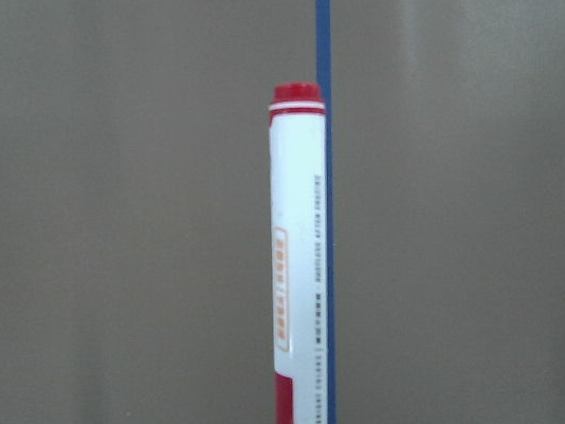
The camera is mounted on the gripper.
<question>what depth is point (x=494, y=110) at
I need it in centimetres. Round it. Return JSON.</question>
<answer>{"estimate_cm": 35}</answer>
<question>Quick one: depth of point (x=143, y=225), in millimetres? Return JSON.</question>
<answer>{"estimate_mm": 342}</answer>
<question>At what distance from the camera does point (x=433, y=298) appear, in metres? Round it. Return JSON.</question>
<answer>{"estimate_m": 0.34}</answer>
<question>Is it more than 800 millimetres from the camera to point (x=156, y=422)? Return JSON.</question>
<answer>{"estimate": false}</answer>
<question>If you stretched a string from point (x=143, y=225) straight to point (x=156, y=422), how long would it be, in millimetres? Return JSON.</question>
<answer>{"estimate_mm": 137}</answer>
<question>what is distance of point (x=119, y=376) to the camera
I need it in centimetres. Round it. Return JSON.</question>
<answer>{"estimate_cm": 34}</answer>
